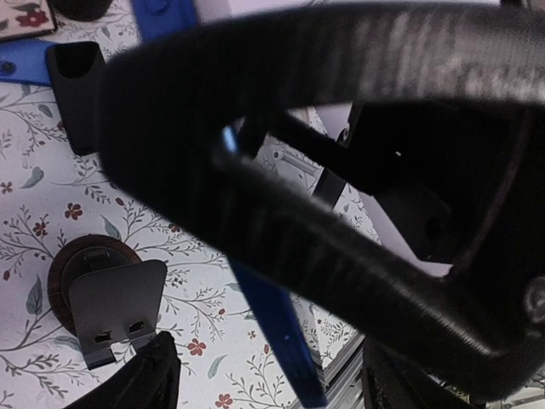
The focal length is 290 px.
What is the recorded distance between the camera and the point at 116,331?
0.184 m

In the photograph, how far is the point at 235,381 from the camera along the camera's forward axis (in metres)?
0.253

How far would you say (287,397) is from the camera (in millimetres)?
282

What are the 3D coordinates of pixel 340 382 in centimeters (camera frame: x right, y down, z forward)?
(10.0, 25.8, 35.0)

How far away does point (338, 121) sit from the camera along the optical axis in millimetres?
659

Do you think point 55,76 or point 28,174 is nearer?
point 28,174

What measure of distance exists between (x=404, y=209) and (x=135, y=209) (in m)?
0.246

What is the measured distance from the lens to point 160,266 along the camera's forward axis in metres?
0.172

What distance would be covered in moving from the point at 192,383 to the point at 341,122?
60.6 cm

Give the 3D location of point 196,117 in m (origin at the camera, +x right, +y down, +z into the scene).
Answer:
(-0.007, -0.008, 0.028)

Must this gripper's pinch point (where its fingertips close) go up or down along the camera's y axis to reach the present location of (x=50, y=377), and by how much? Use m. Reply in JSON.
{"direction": "down", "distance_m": 0.082}

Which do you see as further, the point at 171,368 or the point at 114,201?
the point at 114,201

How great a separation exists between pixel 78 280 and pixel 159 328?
0.394 ft

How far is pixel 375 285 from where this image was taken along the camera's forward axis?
0.033 metres

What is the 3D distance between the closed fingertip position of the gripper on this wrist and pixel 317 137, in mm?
81

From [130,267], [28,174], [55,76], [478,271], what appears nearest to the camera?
[478,271]

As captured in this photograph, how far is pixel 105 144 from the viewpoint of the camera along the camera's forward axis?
0.096 ft

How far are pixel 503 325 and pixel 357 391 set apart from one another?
17.00 inches

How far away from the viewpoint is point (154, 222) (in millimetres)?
273

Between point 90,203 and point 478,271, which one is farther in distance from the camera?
point 90,203

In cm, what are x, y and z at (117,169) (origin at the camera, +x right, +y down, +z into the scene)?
(-1.8, -0.4, 3.0)

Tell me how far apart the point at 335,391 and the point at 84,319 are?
335mm

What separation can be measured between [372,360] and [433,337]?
5.2cm

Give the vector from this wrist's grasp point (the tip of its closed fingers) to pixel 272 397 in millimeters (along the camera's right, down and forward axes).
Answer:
(3, 166, 177)

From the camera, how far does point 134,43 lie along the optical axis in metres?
0.345

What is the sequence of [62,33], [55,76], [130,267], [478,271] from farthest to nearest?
[62,33] > [55,76] > [130,267] > [478,271]

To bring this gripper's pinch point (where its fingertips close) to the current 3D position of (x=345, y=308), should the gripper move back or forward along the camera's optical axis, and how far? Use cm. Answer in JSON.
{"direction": "back", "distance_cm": 5.9}
